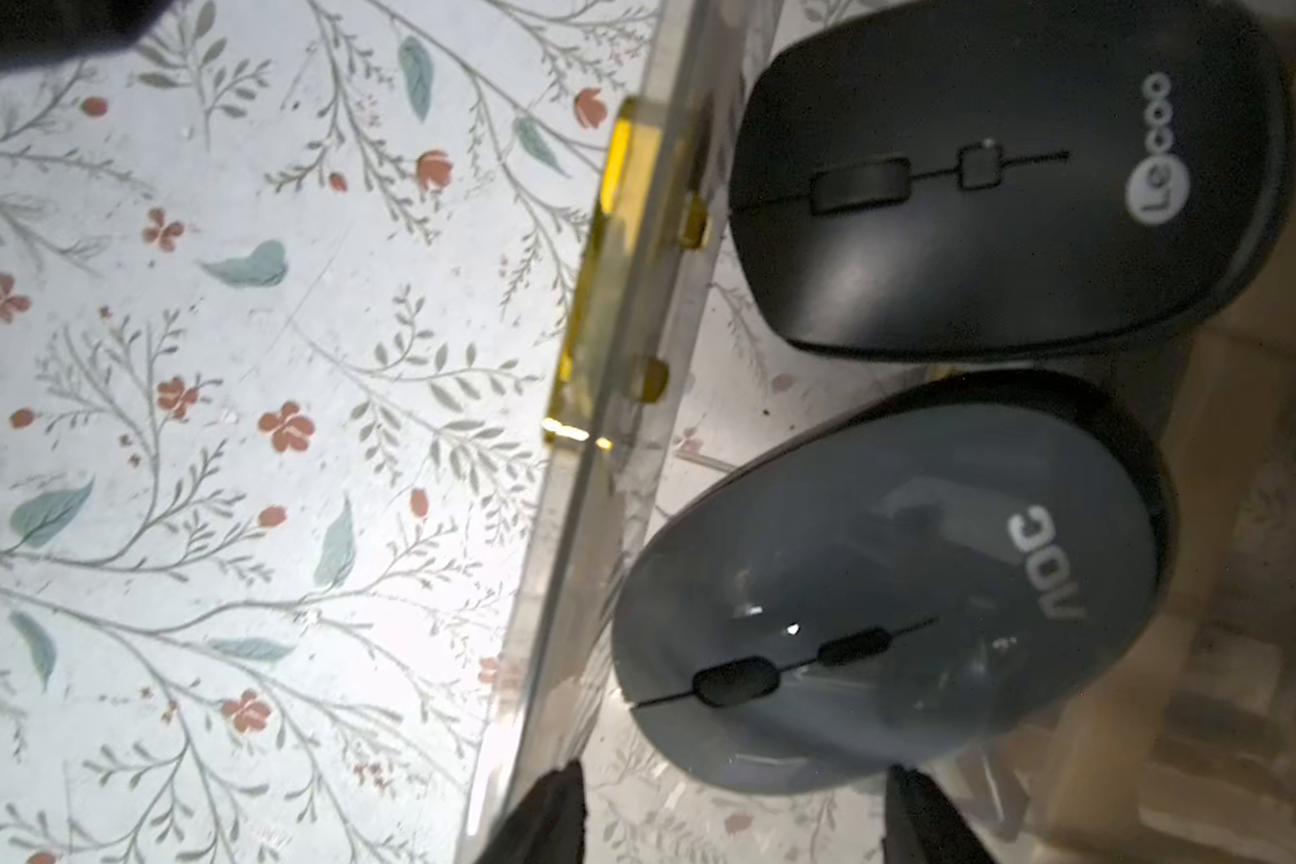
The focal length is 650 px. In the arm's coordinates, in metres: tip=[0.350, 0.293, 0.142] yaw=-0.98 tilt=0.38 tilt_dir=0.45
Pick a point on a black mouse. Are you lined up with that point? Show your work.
Black mouse: pixel (1010, 171)
Going straight down, the gripper lands at: (725, 560)
Gap right in the image ≈ 0.044 m
Gap up in the image ≈ 0.091 m
Image right, in the arm's axes = (cos(yaw), sin(yaw)) = (cos(-0.98), sin(-0.98)) = (0.557, -0.830)
Image up, in the arm's axes = (-sin(yaw), cos(yaw)) = (0.830, 0.557)
Move = gap right × image right + gap up × image up = 0.044 × (0.557, -0.830) + 0.091 × (0.830, 0.557) = (0.100, 0.014) m
Goal = tip + move = (0.350, 0.293) + (0.100, 0.014) = (0.450, 0.307) m
Distance to move = √(0.100² + 0.014²) = 0.101 m
Lined up (within 0.02 m)? 0.101 ≥ 0.02, so no
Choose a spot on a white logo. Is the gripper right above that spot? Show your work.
White logo: pixel (1157, 188)
Going straight down, the gripper lands at: (725, 560)
Gap right in the image ≈ 0.063 m
Gap up in the image ≈ 0.087 m
Image right, in the arm's axes = (cos(yaw), sin(yaw)) = (cos(-0.98), sin(-0.98)) = (0.557, -0.830)
Image up, in the arm's axes = (-sin(yaw), cos(yaw)) = (0.830, 0.557)
Move = gap right × image right + gap up × image up = 0.063 × (0.557, -0.830) + 0.087 × (0.830, 0.557) = (0.107, -0.004) m
Goal = tip + move = (0.350, 0.293) + (0.107, -0.004) = (0.457, 0.289) m
Distance to move = √(0.107² + (-0.004)²) = 0.107 m
Lined up (within 0.02 m)? 0.107 ≥ 0.02, so no
